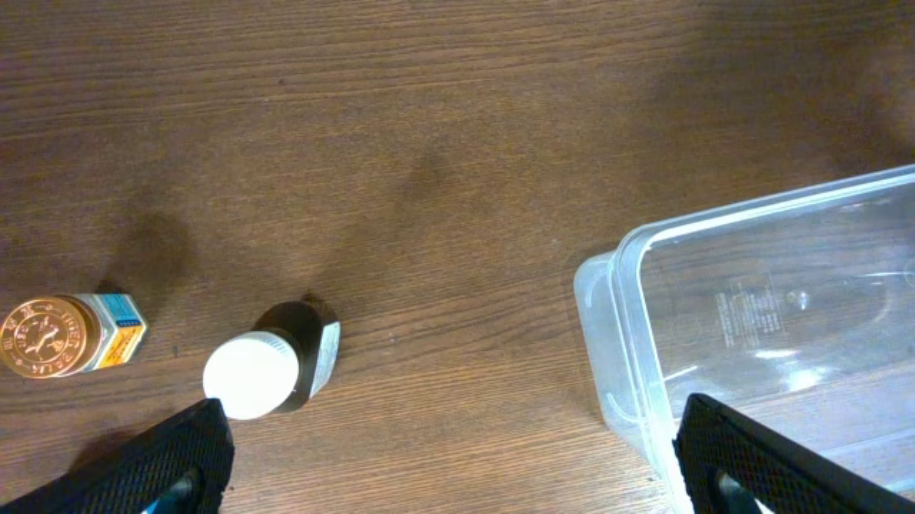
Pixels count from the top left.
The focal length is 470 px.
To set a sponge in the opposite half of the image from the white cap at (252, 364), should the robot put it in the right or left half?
Right.
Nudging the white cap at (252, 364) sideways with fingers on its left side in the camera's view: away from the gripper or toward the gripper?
Toward the gripper.
